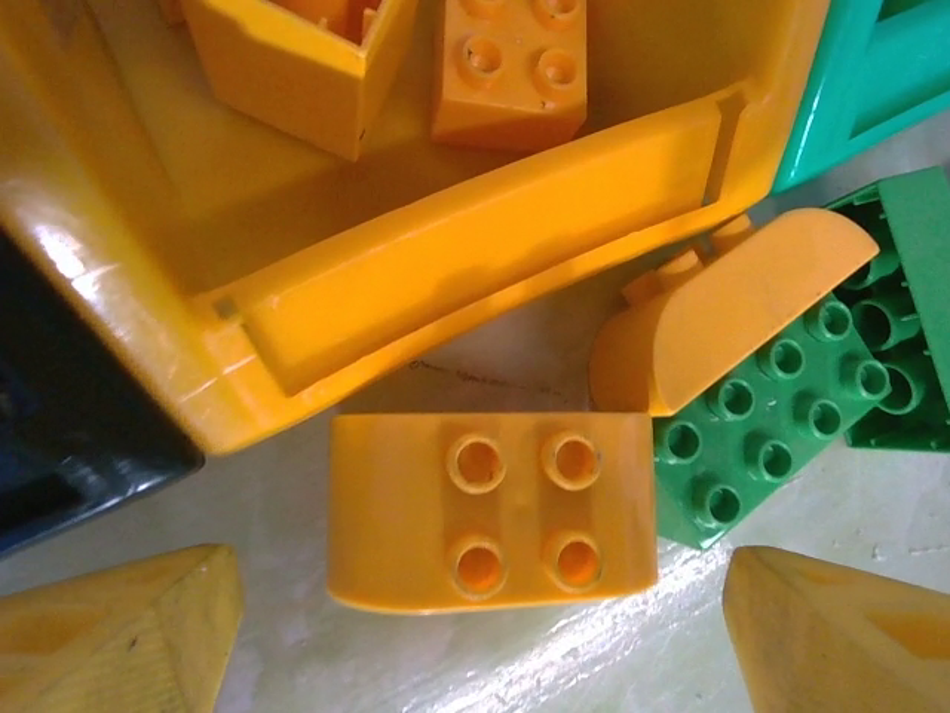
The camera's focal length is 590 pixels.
Input: Please estimate the real-world length of the orange four-stud lego at column 490, row 513, taking its longest visible dimension. In cm, please.
Output: Approximately 5.7 centimetres.
Input: 2 centimetres of clearance, enough for the orange four-stud lego at column 490, row 513?
Output: no
Input: depth check: the flat green plate at column 757, row 431 vs the orange container at column 490, row 284, which is farther
Output: The flat green plate is the more distant one.
Input: how wide the curved orange lego at column 728, row 305 is in cm?
Output: 2.4 centimetres
Input: Distance of the orange four-stud lego at column 490, row 513 from the lens in cm?
Output: Its depth is about 9.4 centimetres.
Input: Estimate, in the real 3D scene, the distance from the orange container at column 490, row 284 to the flat green plate at column 757, row 431. In cm, please.
Output: About 7.1 centimetres, straight-line.
